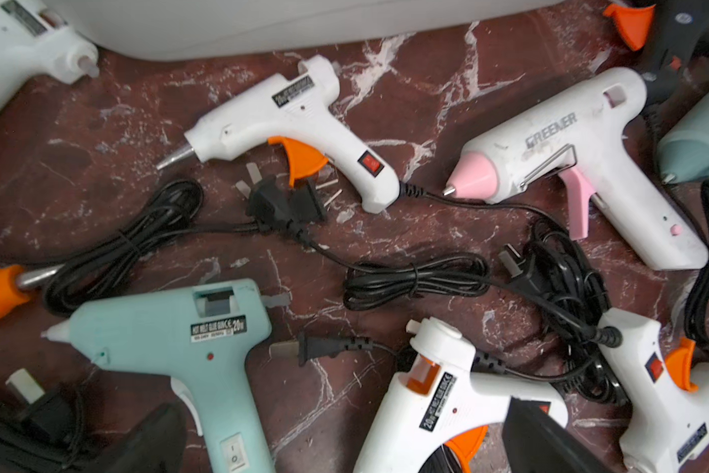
Would shifting the small white glue gun near (687, 400) to the left, in the camera's view, reduce its clearance from the hot melt glue gun near (19, 44)?
A. no
B. yes

B

If this photo were flipped horizontally, which side of the small white glue gun near (687, 400) would the hot melt glue gun near (19, 44) appear on, left or right?
A. right
B. left

A

